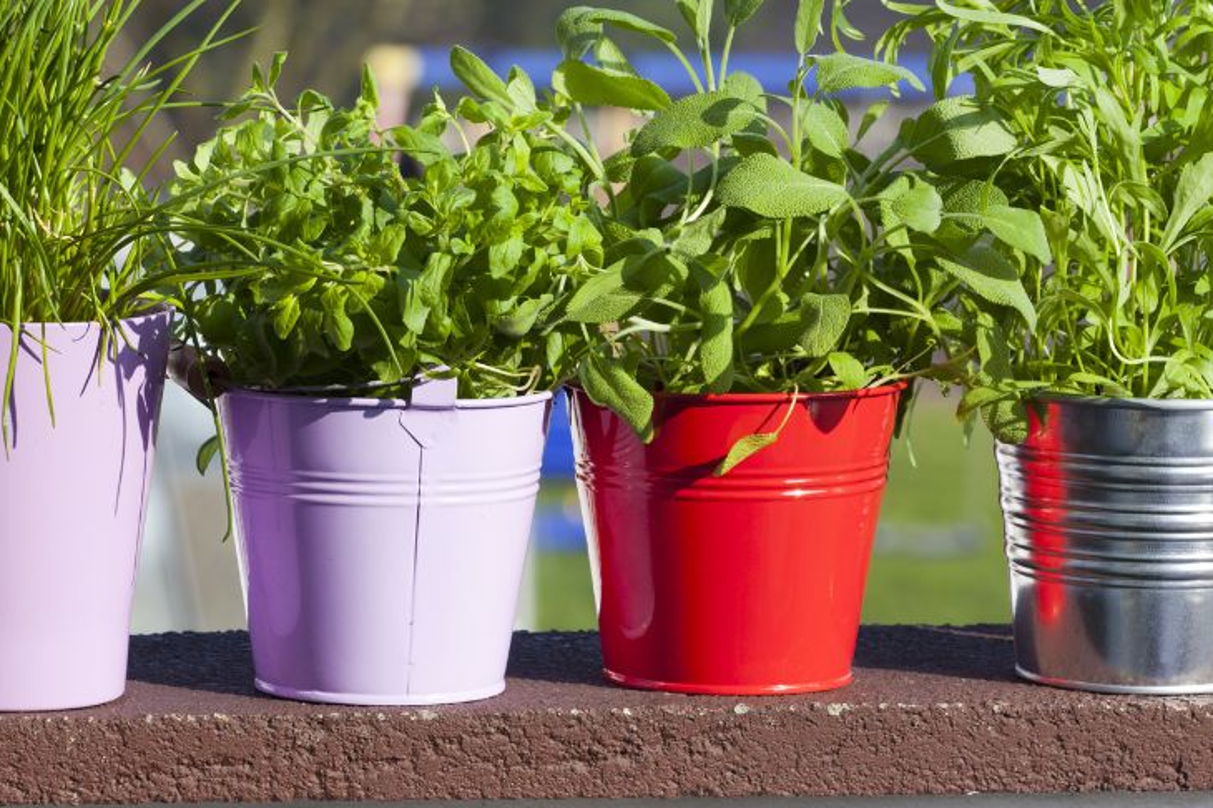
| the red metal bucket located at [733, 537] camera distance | 131.0 centimeters |
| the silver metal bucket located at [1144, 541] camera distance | 130.9 centimeters |
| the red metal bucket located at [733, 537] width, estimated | 14.9 centimeters |
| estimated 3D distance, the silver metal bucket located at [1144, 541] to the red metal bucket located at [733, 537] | 16.0 centimeters |
